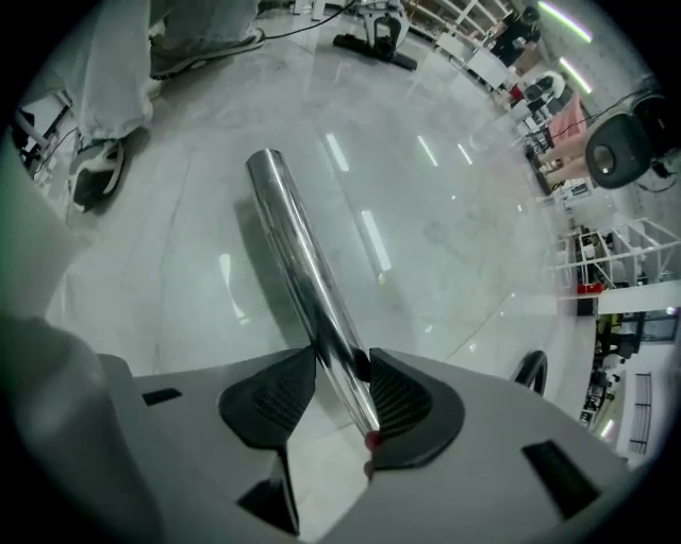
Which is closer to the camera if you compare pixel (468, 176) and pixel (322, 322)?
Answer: Pixel (322, 322)
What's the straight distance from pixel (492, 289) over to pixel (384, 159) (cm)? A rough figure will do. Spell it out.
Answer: Twenty-five centimetres
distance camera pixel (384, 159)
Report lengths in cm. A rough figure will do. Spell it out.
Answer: Eighteen centimetres
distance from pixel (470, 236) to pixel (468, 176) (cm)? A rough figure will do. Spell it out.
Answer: Eleven centimetres
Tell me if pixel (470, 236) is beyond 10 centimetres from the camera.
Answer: Yes
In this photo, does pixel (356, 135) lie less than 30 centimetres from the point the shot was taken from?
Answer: Yes
